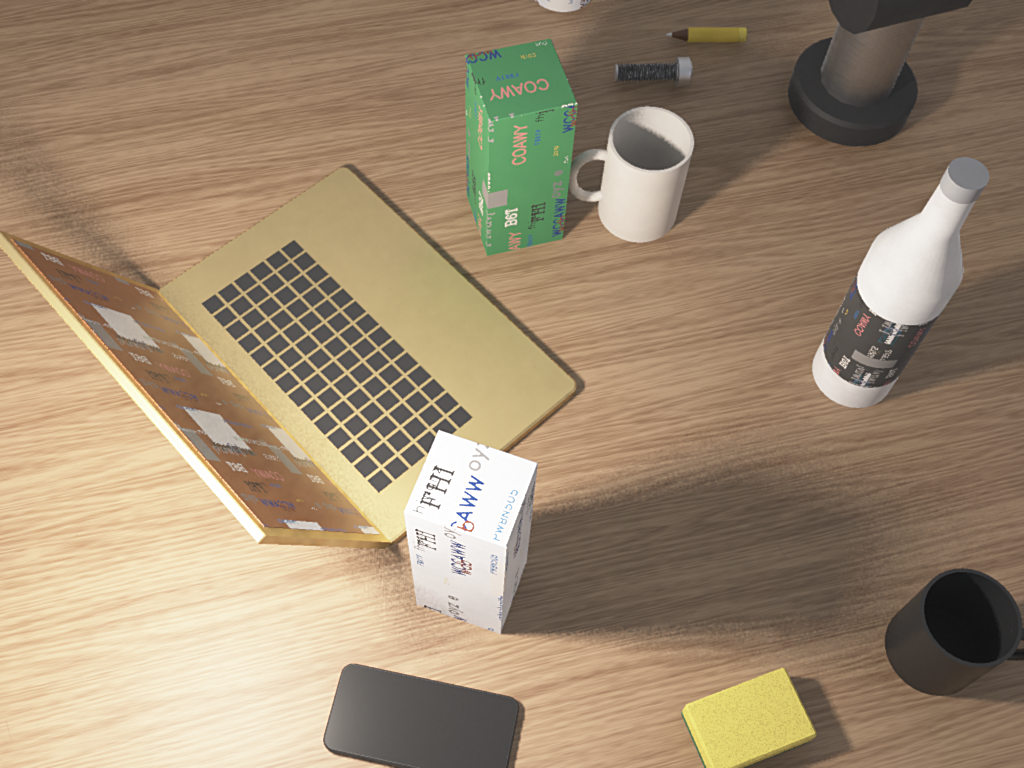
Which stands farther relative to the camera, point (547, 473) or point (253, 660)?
point (547, 473)

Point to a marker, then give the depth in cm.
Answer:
[711,34], 131.0 cm

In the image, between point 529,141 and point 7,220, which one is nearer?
point 529,141

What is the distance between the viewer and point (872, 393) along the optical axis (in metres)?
1.085

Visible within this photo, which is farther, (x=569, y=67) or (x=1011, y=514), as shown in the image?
(x=569, y=67)

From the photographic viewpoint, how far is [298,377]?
109.3 centimetres

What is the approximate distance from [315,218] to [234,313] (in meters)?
0.131

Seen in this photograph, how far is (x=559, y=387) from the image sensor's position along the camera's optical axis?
43.21 inches

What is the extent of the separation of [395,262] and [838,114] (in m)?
0.488

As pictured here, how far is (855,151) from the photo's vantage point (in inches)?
49.44

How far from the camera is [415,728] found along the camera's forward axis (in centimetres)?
95.1

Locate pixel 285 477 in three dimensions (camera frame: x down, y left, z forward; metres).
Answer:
(0.075, 0.183, 0.955)

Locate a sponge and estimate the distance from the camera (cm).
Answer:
(748, 722), 94.4 cm

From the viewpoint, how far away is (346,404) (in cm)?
108.2

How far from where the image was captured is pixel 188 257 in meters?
1.168

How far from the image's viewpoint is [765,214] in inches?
47.76

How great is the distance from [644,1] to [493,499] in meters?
0.752

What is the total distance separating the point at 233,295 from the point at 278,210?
0.107 meters

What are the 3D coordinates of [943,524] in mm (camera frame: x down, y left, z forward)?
(125, -385, 1057)
